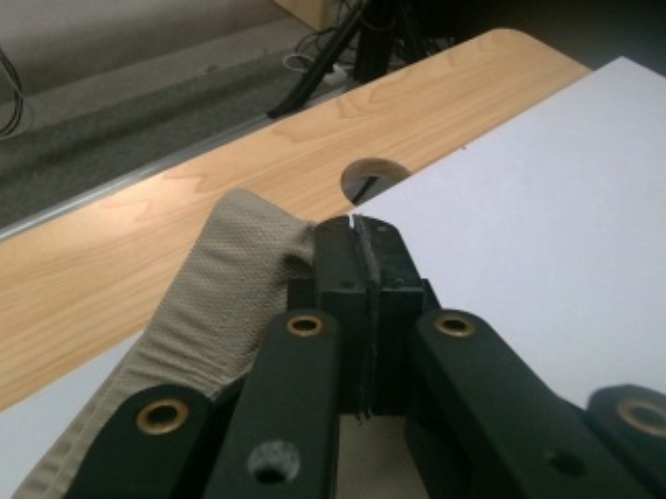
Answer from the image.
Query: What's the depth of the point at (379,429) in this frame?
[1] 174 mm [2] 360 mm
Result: [1]
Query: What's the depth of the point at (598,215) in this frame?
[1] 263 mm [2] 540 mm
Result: [1]
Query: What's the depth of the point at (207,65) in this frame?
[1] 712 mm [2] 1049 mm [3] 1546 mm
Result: [3]
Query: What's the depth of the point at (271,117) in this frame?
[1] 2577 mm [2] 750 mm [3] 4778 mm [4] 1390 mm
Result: [4]
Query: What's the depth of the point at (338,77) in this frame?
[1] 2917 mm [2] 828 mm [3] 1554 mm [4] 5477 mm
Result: [3]
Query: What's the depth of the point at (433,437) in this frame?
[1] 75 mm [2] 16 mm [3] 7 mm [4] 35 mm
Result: [1]
